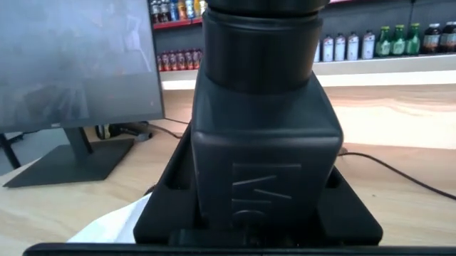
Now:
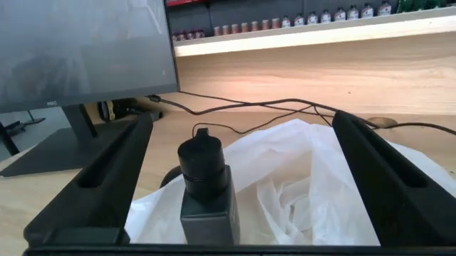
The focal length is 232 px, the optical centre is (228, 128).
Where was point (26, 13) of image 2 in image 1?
[40, 52]
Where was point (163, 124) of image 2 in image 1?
[152, 144]
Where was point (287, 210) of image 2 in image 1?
hidden
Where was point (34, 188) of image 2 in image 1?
[35, 198]
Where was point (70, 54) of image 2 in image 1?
[73, 85]
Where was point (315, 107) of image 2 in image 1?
hidden
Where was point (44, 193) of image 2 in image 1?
[44, 203]
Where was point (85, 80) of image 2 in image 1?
[84, 107]
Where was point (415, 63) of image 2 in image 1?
[362, 102]
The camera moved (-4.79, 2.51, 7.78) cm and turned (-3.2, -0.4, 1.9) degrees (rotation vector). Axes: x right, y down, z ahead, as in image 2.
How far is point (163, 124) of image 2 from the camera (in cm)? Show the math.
Match in image 1: (152, 144)
Lens distortion: small
Corrected for the turn = (152, 144) rotated by (3.2, 0.4, -1.9) degrees = (154, 133)
Disparity in x = 154 - 163 = -9 px, too small to triangulate
Depth by eye ≈ 54.6 cm
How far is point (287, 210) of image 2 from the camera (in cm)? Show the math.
Match in image 1: hidden, so can't triangulate
Depth by eye ≈ 26.3 cm
